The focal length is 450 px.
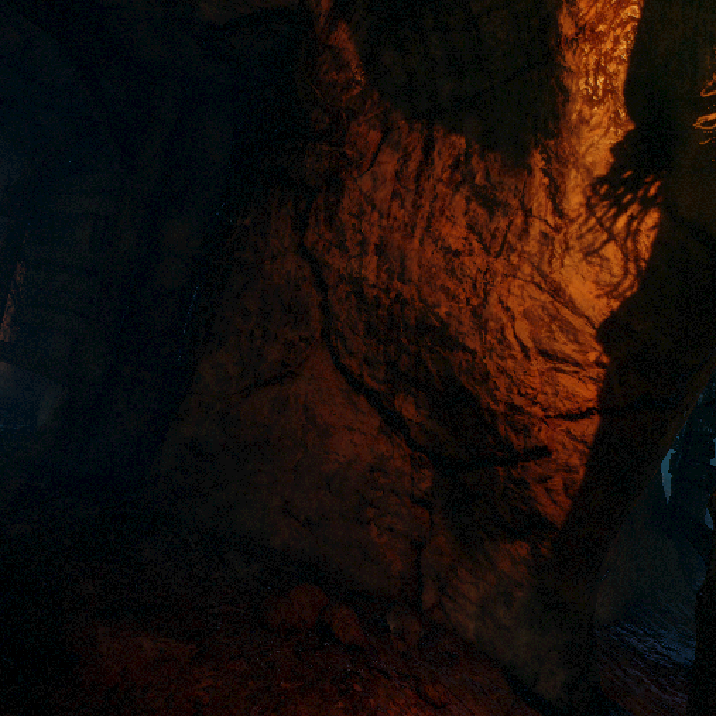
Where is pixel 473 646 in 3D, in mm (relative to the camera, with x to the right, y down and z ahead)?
(813, 2025, 3441)

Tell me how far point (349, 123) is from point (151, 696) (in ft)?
13.2

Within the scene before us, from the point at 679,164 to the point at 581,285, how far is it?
2.87 ft

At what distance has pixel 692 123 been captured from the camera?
2.62 meters

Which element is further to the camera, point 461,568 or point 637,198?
point 461,568

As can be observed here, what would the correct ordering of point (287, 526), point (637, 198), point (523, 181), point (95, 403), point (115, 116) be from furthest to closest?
point (115, 116)
point (95, 403)
point (287, 526)
point (523, 181)
point (637, 198)

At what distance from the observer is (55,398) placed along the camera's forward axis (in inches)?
218

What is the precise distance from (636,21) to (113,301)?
474 centimetres

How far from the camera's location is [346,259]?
12.5 ft

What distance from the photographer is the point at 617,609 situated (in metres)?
4.46

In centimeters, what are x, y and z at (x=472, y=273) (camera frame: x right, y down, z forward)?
(81, -62, 325)

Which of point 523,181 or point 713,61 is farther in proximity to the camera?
point 523,181

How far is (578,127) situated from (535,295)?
108 cm

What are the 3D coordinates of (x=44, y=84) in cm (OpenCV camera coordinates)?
(-404, -354, 533)

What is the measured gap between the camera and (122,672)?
7.31 feet

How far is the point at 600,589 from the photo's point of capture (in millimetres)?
4205

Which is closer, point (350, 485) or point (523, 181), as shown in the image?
point (523, 181)

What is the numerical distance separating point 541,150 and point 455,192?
649 mm

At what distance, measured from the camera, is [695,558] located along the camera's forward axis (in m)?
5.67

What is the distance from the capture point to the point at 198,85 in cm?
482

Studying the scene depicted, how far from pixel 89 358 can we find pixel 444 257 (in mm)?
3568

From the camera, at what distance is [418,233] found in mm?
3501

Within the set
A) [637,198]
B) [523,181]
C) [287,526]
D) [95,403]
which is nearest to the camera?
[637,198]
